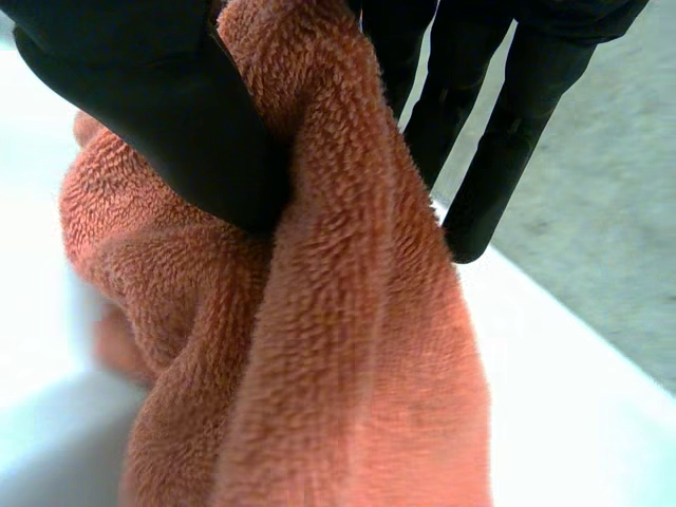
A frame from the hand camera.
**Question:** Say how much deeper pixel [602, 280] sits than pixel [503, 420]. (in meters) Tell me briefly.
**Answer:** Just about 0.339 m.

